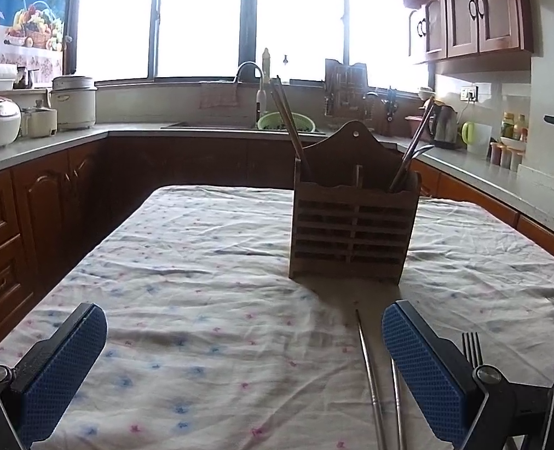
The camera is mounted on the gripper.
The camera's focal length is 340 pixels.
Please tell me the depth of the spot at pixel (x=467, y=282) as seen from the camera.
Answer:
About 1.3 feet.
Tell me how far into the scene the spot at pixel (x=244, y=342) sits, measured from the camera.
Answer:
About 0.9 feet.
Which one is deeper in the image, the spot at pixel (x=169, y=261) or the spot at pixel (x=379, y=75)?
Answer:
The spot at pixel (x=379, y=75).
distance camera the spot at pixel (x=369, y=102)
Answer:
About 6.0 feet.
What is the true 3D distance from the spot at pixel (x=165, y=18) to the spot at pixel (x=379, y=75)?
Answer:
About 5.1 feet.
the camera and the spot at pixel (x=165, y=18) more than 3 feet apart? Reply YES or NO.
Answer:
YES.
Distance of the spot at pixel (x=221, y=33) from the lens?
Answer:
About 6.6 feet.
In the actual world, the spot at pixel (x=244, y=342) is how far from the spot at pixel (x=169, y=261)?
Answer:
About 0.6 feet.
